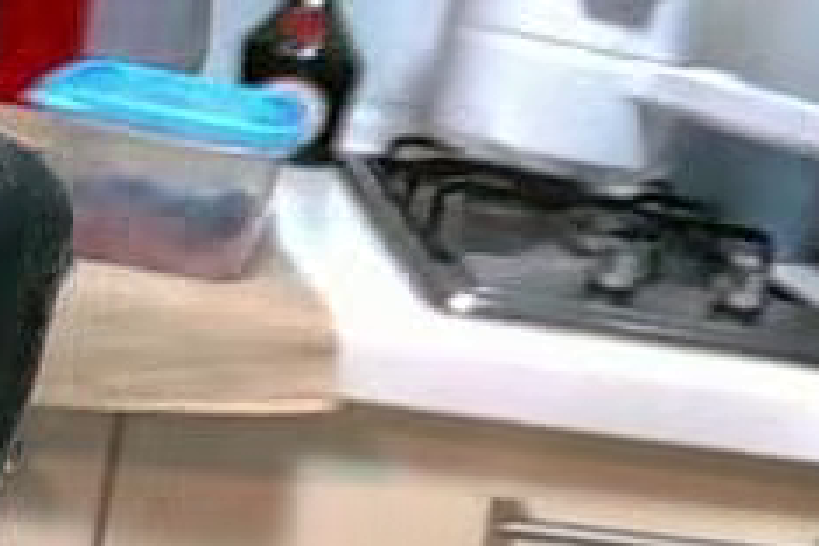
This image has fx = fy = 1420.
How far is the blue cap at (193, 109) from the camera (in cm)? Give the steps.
Actual size ≈ 12.6 cm
Edges: (43, 79), (307, 132)
Apparent size = √((307 − 43)² + (132 − 79)²) = 269 px
Depth = focal length × actual size ÷ apparent size = 1420 × 12.6 ÷ 269 = 66.5 cm
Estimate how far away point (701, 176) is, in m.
1.056
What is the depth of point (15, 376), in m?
0.094
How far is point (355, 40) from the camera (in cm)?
110.8
